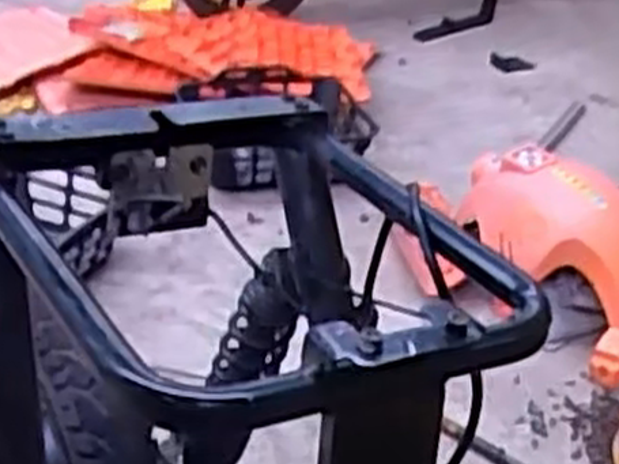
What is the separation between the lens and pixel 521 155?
1.608 meters

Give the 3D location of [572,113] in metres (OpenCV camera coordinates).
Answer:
(0.556, -0.250, 2.276)

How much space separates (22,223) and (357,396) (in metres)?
0.199

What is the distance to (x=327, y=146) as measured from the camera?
633mm

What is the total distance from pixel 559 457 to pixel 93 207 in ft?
2.194

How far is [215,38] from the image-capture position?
85.78 inches

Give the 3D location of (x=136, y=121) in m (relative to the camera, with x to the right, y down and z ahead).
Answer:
(-0.096, -0.061, 0.598)

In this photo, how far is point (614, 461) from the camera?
1224 millimetres

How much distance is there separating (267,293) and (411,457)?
25.0 centimetres

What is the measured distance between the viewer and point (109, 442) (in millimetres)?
748

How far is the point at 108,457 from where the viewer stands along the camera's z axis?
74.4cm

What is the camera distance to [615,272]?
4.926ft

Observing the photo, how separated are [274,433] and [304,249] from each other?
620 mm

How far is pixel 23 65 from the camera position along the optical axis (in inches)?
81.64

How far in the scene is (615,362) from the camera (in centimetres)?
140.2

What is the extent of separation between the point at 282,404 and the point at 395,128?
64.64 inches

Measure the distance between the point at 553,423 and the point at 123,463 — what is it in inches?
28.60

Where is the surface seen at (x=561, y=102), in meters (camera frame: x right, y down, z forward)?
(0.541, -0.277, 2.311)
